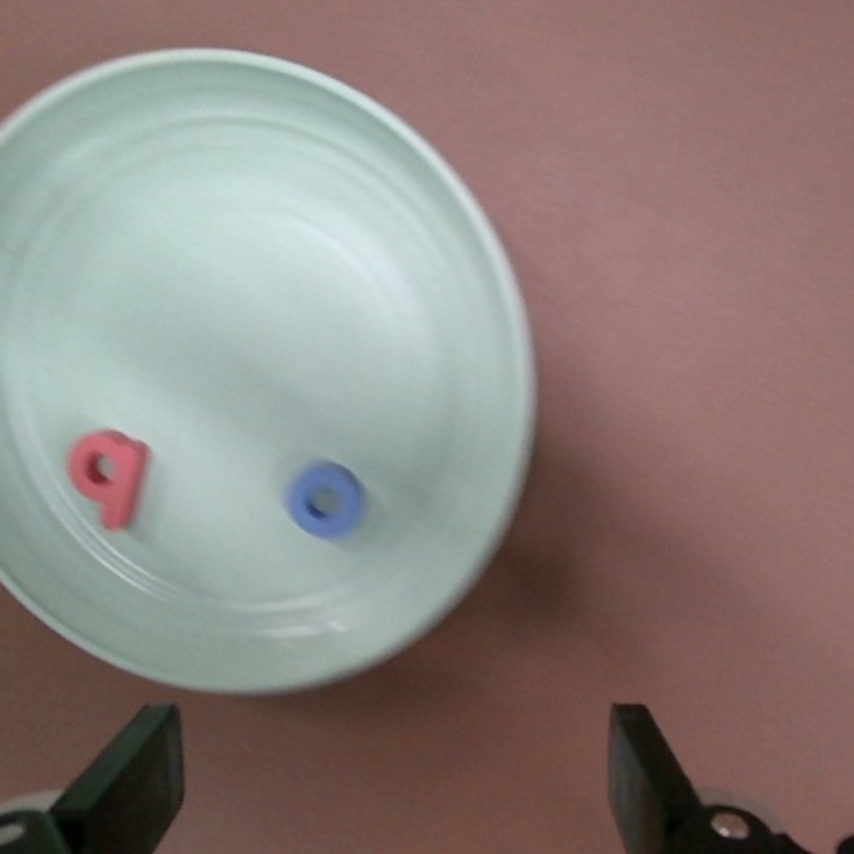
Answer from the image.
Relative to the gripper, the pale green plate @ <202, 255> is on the left.
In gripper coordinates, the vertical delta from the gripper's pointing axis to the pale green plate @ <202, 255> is 12 cm up.
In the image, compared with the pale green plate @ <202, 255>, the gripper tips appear lower.
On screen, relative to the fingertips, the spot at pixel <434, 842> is lower.
